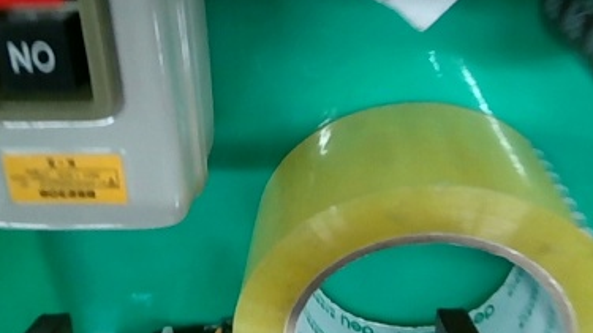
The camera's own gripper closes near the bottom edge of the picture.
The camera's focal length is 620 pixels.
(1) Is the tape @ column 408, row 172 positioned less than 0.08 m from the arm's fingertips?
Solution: yes
